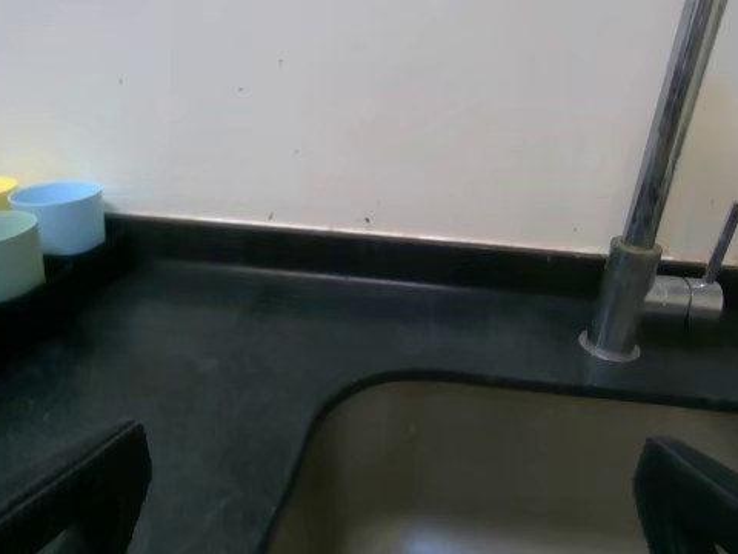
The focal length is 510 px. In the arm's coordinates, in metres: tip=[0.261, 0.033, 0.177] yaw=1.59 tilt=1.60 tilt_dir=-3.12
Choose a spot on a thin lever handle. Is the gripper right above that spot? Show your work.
Thin lever handle: pixel (726, 237)
Spot straight below the gripper: below the picture
Gap right in the picture: about 0.231 m
Gap up in the picture: about 0.265 m
Picture right, in the arm's axes = (cos(yaw), sin(yaw)) = (cos(1.59), sin(1.59)) = (-0.019, 1.000)
Picture up, in the arm's axes = (-sin(yaw), cos(yaw)) = (-1.000, -0.019)
Move = gap right * picture right + gap up * picture up = 0.231 * (-0.019, 1.000) + 0.265 * (-1.000, -0.019) = (-0.269, 0.226) m
New position = tip + move = (0.261, 0.033) + (-0.269, 0.226) = (-0.008, 0.259) m
Length of the move = sqrt((-0.269)^2 + 0.226^2) = 0.351 m
Lined up (within 0.02 m)? 0.351 >= 0.02, so no
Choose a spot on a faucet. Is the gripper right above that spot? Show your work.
Faucet: pixel (640, 291)
Spot straight below the gripper: below the picture
Gap right in the picture: about 0.173 m
Gap up in the picture: about 0.251 m
Picture right, in the arm's axes = (cos(yaw), sin(yaw)) = (cos(1.59), sin(1.59)) = (-0.019, 1.000)
Picture up, in the arm's axes = (-sin(yaw), cos(yaw)) = (-1.000, -0.019)
Move = gap right * picture right + gap up * picture up = 0.173 * (-0.019, 1.000) + 0.251 * (-1.000, -0.019) = (-0.254, 0.168) m
New position = tip + move = (0.261, 0.033) + (-0.254, 0.168) = (0.007, 0.201) m
Length of the move = sqrt((-0.254)^2 + 0.168^2) = 0.305 m
Lined up (within 0.02 m)? 0.305 >= 0.02, so no
